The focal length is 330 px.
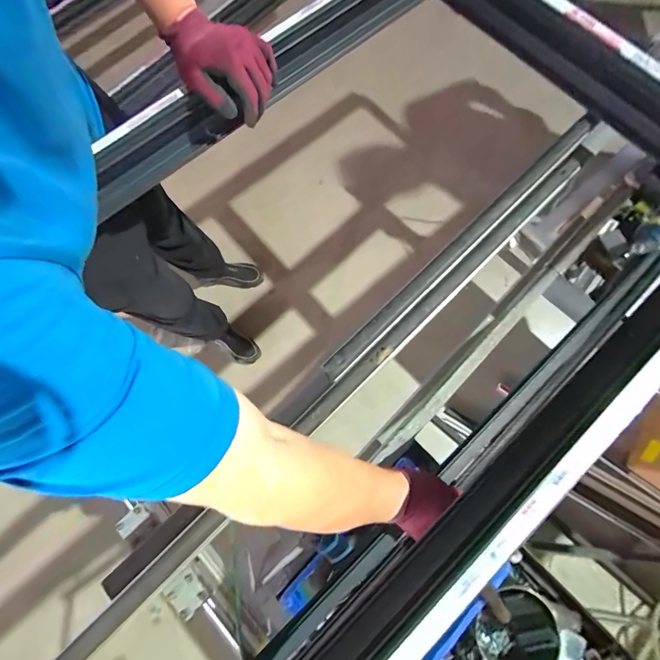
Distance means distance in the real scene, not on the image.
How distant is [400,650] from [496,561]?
0.419ft

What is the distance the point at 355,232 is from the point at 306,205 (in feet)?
0.797

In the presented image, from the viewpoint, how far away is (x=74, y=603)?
110.3 cm

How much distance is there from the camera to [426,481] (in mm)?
487

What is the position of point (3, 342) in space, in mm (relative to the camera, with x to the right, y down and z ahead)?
(-136, 5, 136)

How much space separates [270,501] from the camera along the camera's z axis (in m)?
0.272

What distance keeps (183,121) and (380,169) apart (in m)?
1.133

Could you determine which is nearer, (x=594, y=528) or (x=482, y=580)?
(x=482, y=580)

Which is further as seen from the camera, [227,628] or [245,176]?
[245,176]

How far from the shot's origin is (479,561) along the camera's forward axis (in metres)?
0.335

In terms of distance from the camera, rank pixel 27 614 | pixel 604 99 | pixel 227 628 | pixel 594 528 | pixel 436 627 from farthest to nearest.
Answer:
pixel 594 528
pixel 27 614
pixel 604 99
pixel 227 628
pixel 436 627

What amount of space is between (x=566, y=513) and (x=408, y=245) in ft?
4.109

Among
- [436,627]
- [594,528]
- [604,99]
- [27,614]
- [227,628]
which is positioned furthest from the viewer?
[594,528]

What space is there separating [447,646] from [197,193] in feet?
4.958

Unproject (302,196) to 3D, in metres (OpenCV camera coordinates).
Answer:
(-0.117, -0.578, 1.416)

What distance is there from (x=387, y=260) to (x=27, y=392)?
1.377m

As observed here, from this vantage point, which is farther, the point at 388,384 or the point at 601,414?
the point at 388,384

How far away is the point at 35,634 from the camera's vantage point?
1.037 m

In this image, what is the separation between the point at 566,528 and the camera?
46.60 inches

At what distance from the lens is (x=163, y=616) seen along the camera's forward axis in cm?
107.7

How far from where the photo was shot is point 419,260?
1403 mm

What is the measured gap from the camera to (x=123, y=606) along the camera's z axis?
0.411m

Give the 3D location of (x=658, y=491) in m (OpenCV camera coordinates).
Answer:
(1.222, 0.600, 1.214)
